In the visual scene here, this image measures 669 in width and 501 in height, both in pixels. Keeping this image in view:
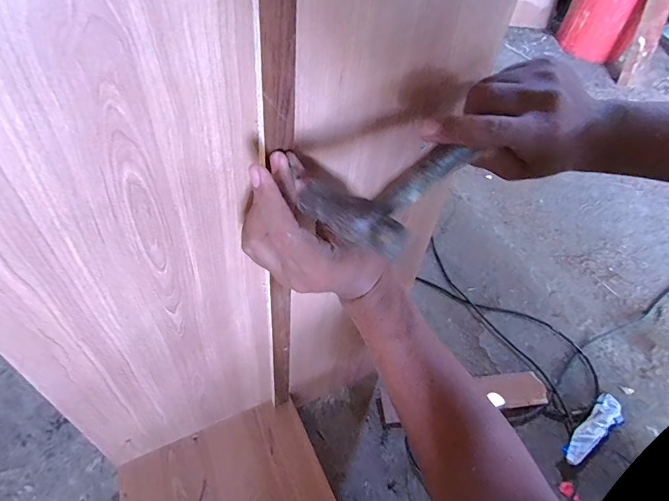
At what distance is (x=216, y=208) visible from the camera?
1.108 ft

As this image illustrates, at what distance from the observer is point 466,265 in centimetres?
101.9

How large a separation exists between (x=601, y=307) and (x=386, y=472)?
71.9 cm

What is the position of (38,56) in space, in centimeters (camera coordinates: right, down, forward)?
(-16.0, -10.5, 21.3)

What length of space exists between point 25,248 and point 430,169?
0.295m

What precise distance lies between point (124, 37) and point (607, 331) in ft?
3.590

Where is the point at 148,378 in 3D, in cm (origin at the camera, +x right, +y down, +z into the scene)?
(-21.7, 14.9, 45.9)

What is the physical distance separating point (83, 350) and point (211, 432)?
0.301 metres

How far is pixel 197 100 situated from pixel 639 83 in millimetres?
2584

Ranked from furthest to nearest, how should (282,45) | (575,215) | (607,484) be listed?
(575,215), (607,484), (282,45)

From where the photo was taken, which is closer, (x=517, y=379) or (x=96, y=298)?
(x=96, y=298)

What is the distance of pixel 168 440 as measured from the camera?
0.575m

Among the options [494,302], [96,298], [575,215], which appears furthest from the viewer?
[575,215]

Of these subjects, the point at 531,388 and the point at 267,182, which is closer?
the point at 267,182

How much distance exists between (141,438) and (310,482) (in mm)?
246

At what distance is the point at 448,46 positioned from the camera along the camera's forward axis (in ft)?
1.096

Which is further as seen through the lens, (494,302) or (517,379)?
(494,302)

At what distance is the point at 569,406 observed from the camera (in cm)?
77.5

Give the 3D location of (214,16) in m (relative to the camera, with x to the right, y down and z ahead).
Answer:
(-0.072, -0.142, 0.238)

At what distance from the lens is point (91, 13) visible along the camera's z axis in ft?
0.692

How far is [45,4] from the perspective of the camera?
200 mm

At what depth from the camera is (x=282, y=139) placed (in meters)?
0.301

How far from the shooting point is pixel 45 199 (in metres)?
0.266
